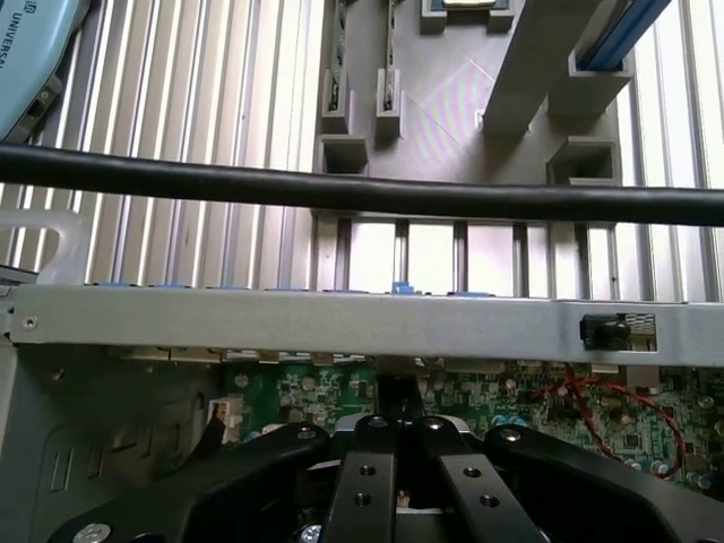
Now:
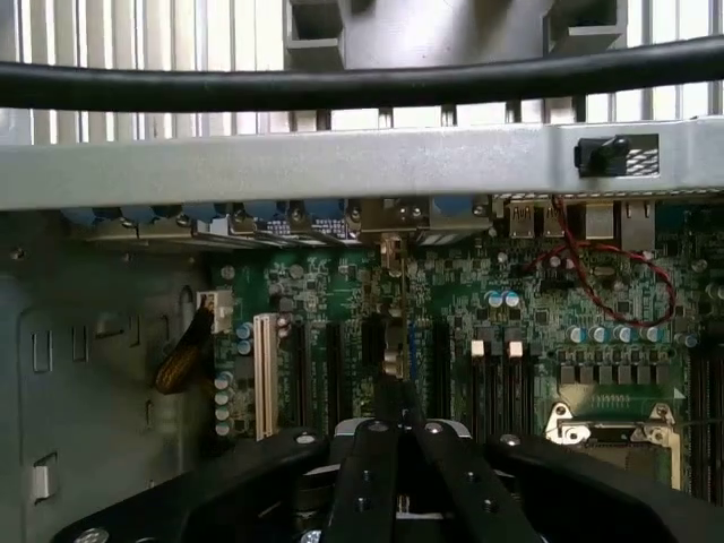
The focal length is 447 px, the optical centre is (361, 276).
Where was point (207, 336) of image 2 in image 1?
[218, 449]
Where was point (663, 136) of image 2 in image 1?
[659, 317]
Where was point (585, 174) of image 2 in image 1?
[590, 347]
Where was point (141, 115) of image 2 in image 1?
[176, 225]
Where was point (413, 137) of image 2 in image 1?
[435, 305]
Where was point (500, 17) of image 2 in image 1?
[508, 160]
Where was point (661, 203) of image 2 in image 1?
hidden
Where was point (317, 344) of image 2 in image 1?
hidden
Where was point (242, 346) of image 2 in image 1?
hidden
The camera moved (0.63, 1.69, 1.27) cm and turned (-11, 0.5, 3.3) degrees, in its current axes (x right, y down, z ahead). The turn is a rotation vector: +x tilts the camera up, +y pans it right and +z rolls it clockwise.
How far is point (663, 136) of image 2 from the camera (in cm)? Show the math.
Match in image 1: (659, 317)
Lens distortion: small
Corrected for the turn = (659, 317) rotated by (11, -0.5, -3.3) degrees = (654, 214)
Shift in y = 214 − 136 = 78 px
Pixels from centre = 214 − 276 = -62 px
Depth = (focal length × move down − pixels from centre × move ahead) / shift = (447 × 1.69 − (-62) × 1.27) / 78 = (755.43 − (-78.74)) / 78 = 834.17 / 78 = 10.7 cm
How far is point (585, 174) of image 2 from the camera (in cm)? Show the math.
Match in image 1: (590, 347)
Lens distortion: small
Corrected for the turn = (590, 347) rotated by (11, -0.5, -3.3) degrees = (584, 248)
Shift in y = 248 − 174 = 74 px
Pixels from centre = 248 − 276 = -28 px
Depth = (focal length × move down − pixels from centre × move ahead) / shift = (447 × 1.69 − (-28) × 1.27) / 74 = (755.43 − (-35.56)) / 74 = 790.99 / 74 = 10.7 cm
